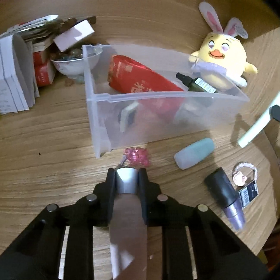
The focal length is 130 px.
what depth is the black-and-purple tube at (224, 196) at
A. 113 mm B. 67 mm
A.
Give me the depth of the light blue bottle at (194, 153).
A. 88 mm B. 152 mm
B.
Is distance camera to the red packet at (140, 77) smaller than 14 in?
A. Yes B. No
A.
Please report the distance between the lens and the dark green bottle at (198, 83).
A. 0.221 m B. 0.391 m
A.
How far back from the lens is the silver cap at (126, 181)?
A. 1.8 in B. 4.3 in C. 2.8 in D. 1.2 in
B.
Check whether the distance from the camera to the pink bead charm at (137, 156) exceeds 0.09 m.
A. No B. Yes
B.
